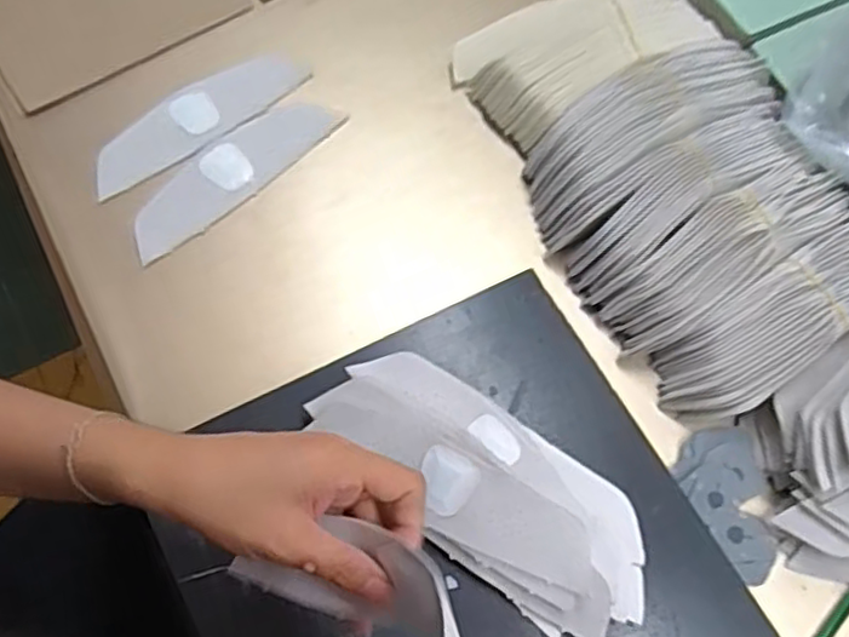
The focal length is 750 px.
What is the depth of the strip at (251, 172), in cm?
56.8
